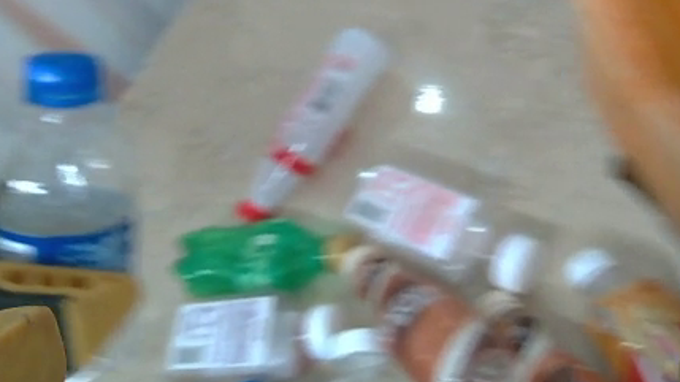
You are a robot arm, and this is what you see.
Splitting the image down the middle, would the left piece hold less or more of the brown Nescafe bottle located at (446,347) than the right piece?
less
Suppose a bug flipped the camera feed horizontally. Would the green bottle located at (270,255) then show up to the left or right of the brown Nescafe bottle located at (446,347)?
right
